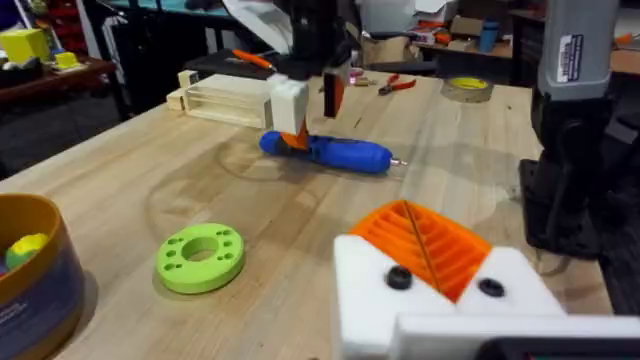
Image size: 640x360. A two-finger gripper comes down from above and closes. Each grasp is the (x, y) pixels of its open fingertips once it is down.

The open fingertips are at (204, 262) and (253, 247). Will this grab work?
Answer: Yes

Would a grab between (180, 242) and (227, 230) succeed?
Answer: No

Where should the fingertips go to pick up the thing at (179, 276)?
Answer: [[195, 260], [259, 276]]

